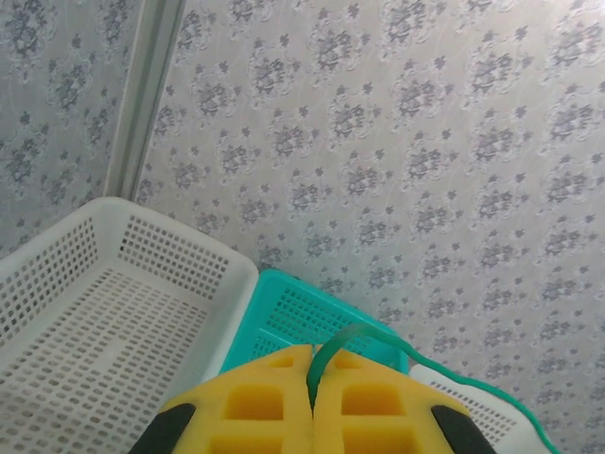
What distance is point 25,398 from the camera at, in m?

0.40 m

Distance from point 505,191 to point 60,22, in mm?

530 mm

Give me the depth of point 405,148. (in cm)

49 cm

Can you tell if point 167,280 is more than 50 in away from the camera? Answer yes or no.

no

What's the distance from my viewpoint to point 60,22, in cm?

32 cm

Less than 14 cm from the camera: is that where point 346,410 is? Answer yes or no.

yes

